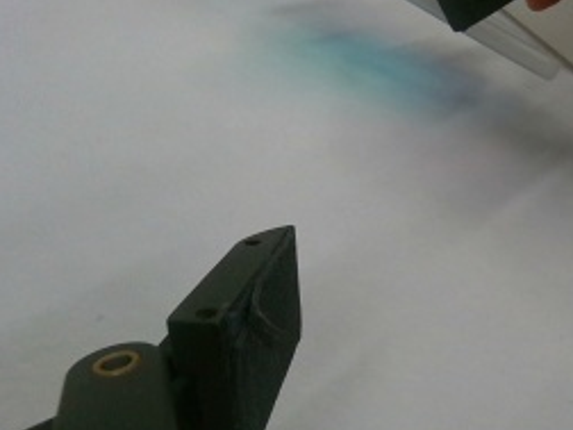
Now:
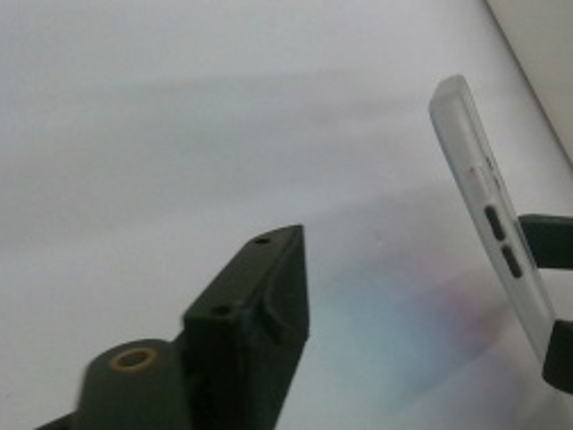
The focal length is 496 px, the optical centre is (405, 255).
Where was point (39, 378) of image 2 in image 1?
[88, 149]
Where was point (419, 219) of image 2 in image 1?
[381, 50]
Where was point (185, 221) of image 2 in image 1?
[177, 53]
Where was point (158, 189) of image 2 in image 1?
[147, 34]
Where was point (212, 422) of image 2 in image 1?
on the gripper
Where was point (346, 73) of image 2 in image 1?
out of view
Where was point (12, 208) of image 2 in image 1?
[32, 46]
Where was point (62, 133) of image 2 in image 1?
[57, 2]
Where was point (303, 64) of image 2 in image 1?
out of view
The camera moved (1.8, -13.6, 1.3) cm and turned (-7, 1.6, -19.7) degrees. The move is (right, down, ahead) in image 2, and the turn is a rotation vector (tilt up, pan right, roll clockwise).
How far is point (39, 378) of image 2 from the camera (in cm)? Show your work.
Match in image 1: (88, 149)
Lens distortion: small
With the camera's turn undone = (88, 149) rotated by (7, -1.6, 19.7) degrees = (121, -30)
Disparity in y = -30 - 378 = -408 px
Pixels from centre = -30 - 255 = -285 px
Depth = (focal length · move down - pixels from centre · move ahead) / disparity = (496 · (-13.6) - (-285) · 1.3) / (-408) = (-6745.6 - (-370.5)) / (-408) = -6375.1 / (-408) = 15.6 cm
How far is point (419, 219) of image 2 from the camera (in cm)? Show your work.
Match in image 1: (381, 50)
Lens distortion: small
With the camera's turn undone = (381, 50) rotated by (7, -1.6, 19.7) degrees = (451, -22)
Disparity in y = -22 - 219 = -241 px
Pixels from centre = -22 - 255 = -277 px
Depth = (focal length · move down - pixels from centre · move ahead) / disparity = (496 · (-13.6) - (-277) · 1.3) / (-241) = (-6745.6 - (-360.1)) / (-241) = -6385.5 / (-241) = 26.5 cm
